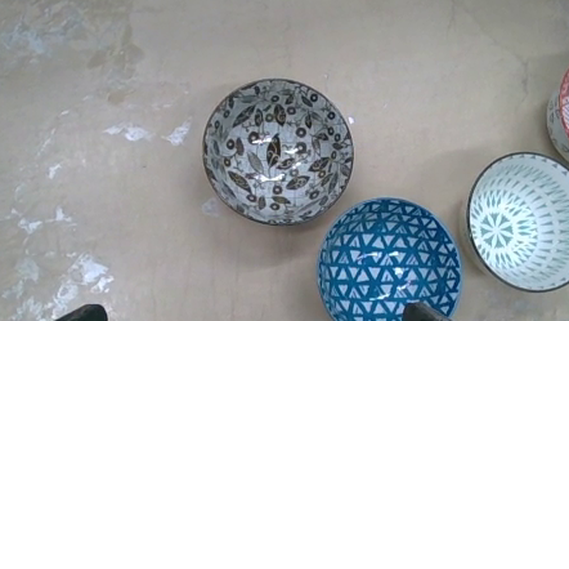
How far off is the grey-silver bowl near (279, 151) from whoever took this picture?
Looks like 436 millimeters.
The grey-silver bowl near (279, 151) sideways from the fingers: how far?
Something like 8 millimeters to the right.
